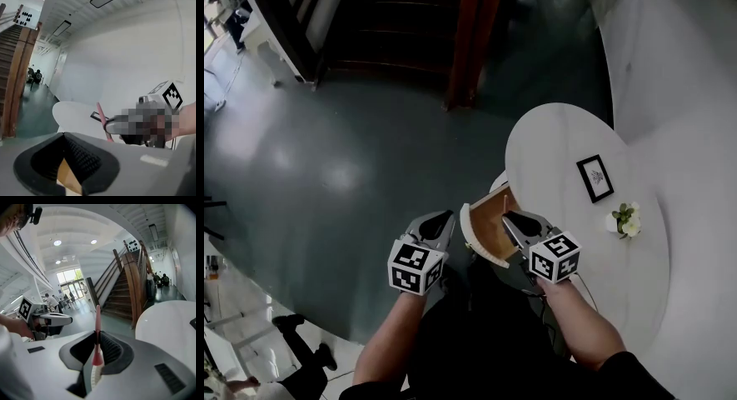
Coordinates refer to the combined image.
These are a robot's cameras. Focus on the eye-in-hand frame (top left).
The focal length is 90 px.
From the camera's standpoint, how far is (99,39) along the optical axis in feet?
5.810

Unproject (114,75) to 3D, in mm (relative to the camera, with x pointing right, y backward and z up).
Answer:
(279, -1447, 356)

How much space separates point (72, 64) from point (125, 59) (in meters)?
1.636

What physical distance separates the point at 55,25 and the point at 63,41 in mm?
1023

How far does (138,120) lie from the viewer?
0.572ft

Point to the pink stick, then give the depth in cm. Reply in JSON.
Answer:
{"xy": [101, 118], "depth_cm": 20.7}

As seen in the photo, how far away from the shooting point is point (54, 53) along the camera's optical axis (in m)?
3.821

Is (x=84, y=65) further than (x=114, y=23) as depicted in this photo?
Yes

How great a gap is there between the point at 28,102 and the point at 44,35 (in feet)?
11.641

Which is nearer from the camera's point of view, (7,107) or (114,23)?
(7,107)

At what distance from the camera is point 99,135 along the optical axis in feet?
1.380

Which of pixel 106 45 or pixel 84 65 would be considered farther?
pixel 84 65

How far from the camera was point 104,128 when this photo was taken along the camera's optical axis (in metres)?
0.197

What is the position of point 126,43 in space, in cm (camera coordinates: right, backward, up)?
(51.4, -134.2, 85.5)

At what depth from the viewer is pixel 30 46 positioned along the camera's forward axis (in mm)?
553

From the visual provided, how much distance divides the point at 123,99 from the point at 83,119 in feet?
2.997

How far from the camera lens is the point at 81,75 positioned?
6.669 feet

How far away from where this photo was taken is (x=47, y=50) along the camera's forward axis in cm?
381.7
